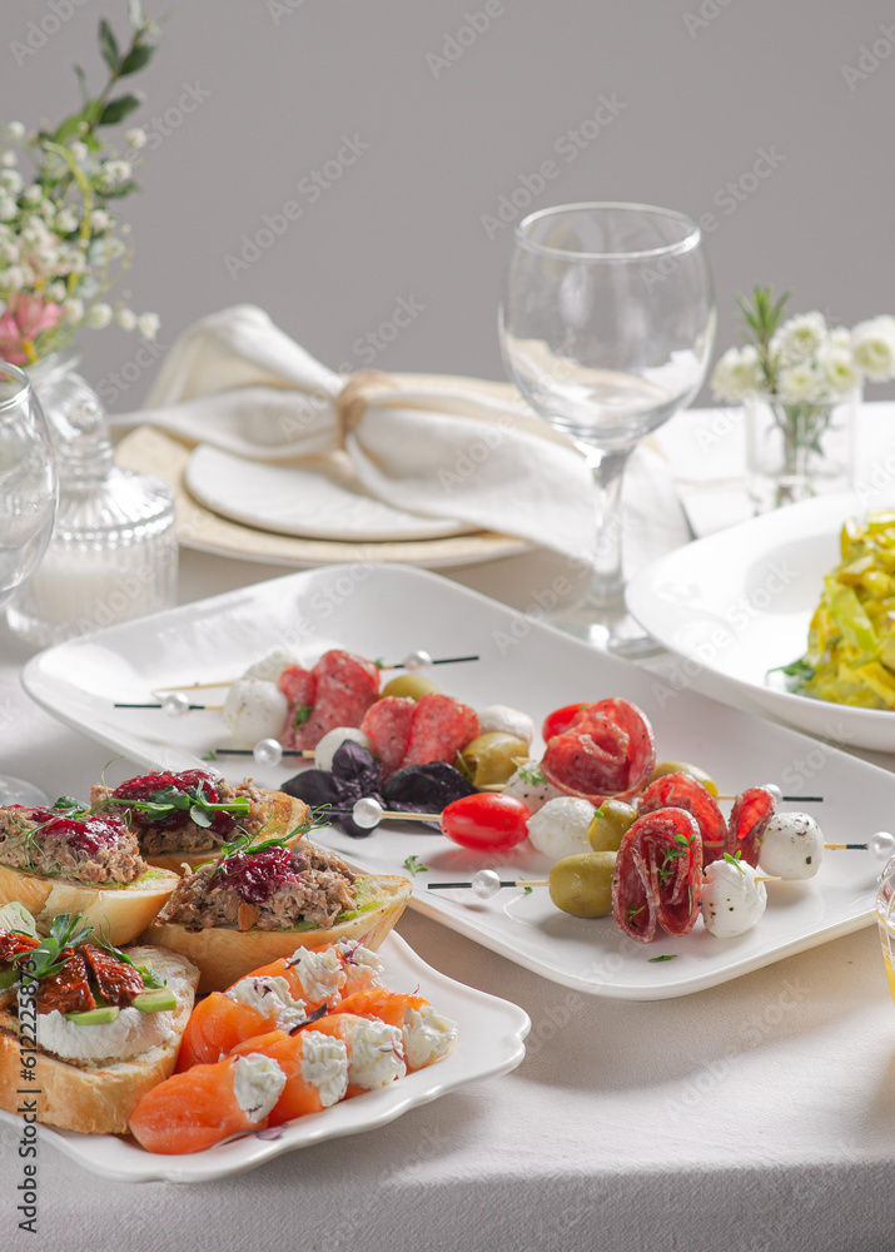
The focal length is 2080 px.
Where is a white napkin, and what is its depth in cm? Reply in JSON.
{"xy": [379, 428], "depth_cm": 93.3}
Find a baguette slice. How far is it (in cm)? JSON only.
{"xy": [272, 945], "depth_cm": 60.4}
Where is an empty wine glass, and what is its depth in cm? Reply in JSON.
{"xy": [608, 357], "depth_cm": 79.6}
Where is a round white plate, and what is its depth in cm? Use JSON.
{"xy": [303, 500], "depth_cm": 91.4}
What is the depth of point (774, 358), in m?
0.930
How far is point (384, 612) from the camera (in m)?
0.830
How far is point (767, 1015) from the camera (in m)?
0.619
